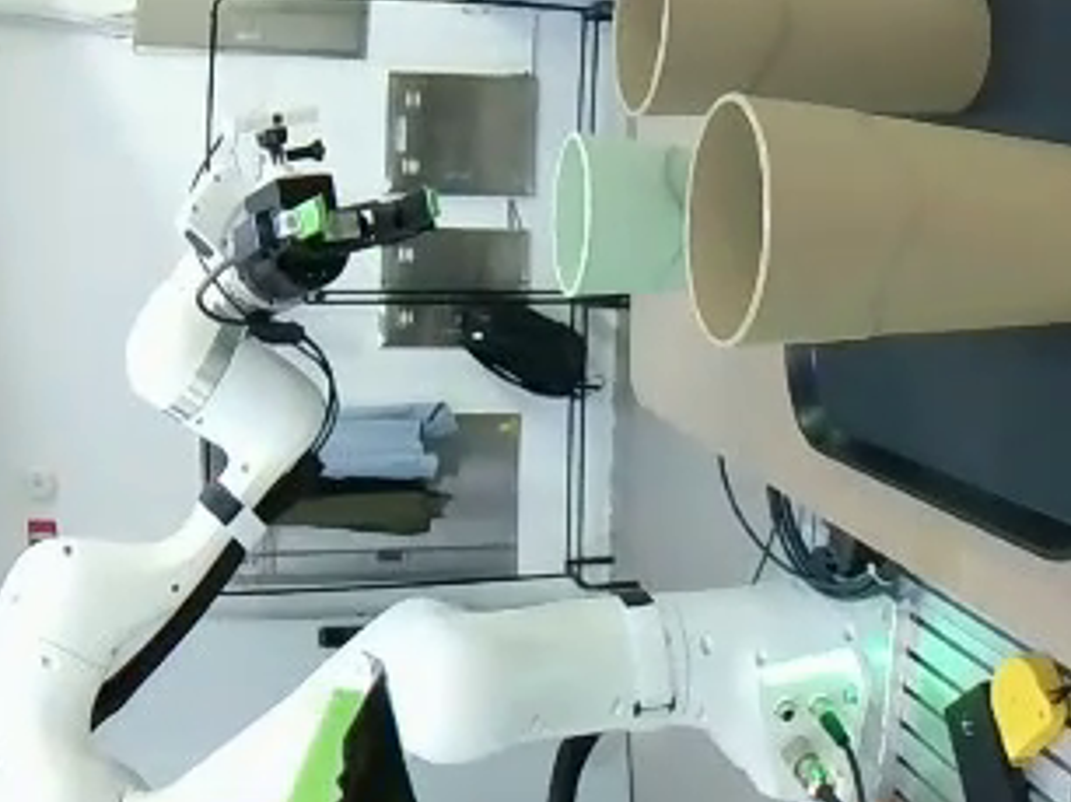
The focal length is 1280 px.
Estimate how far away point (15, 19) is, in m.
3.631
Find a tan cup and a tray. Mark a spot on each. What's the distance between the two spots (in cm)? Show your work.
Tan cup: pixel (834, 225), depth: about 39.7 cm
Tray: pixel (1013, 429), depth: about 54.7 cm
Difference across the image: about 11.7 cm
Depth difference = 54.7 - 39.7 = 15.0 cm
Total distance = sqrt(difference across the image^2 + depth difference^2) = sqrt(11.7^2 + 15.0^2) = 19.0 cm
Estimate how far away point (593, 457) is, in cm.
425.2
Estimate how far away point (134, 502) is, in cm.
388.1
